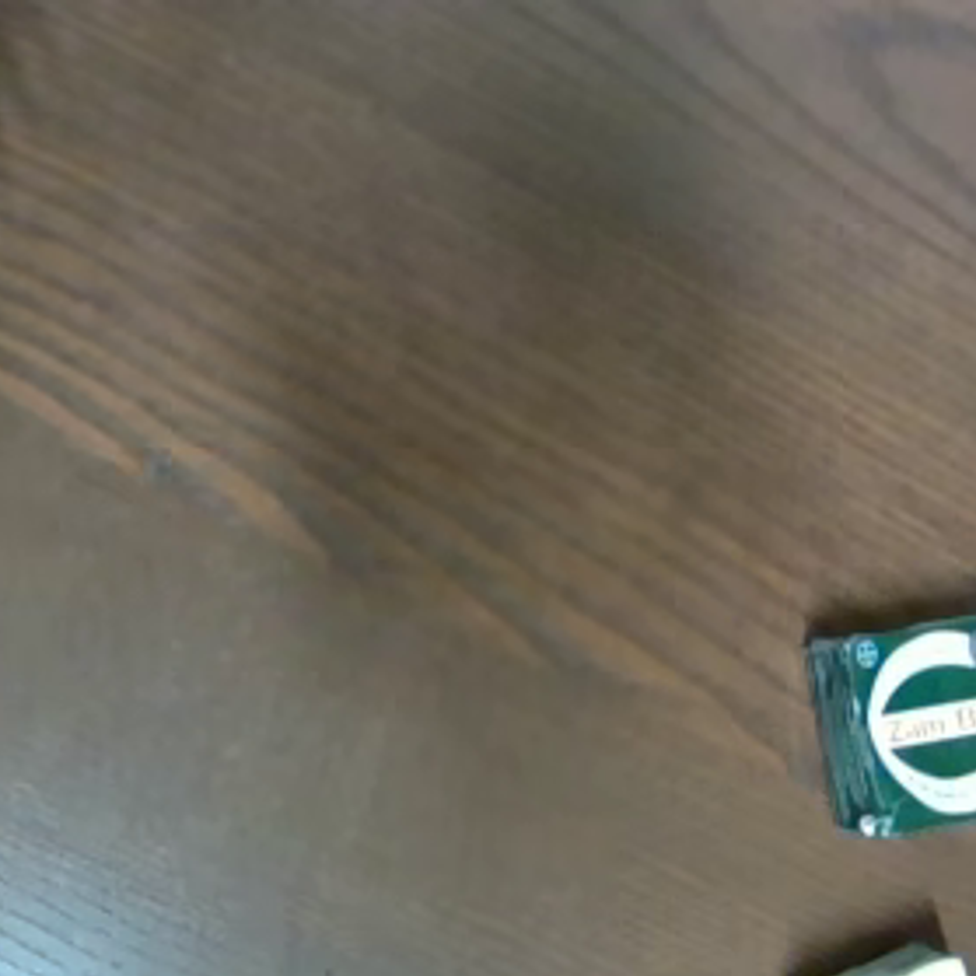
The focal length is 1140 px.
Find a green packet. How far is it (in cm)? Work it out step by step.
Pixel: (928, 715)
Edge pixels: (913, 629), (944, 822)
Apparent size = sqrt((944 - 913)^2 + (822 - 629)^2) = 195 px
True size ≈ 5.9 cm
Distance from the camera = focal length * true size / apparent size = 1140 * 5.9 / 195 = 34.5 cm
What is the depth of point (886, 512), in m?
0.378
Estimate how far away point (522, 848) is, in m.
0.347
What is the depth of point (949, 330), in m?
0.390
